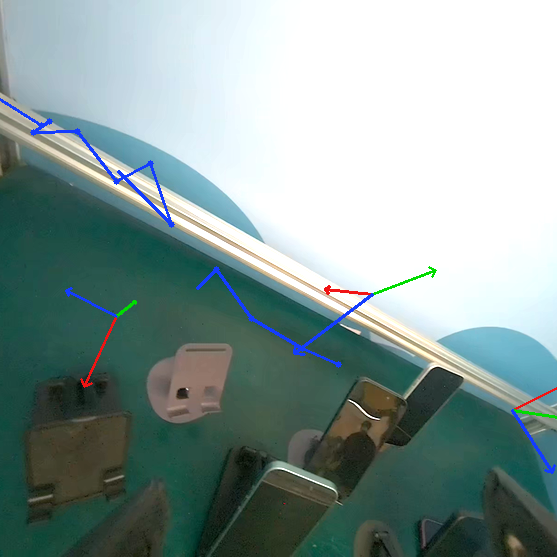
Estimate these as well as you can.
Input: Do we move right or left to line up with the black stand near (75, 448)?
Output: Left
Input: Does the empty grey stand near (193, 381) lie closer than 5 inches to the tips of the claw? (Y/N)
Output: N
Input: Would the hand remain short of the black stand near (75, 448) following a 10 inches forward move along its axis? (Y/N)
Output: N
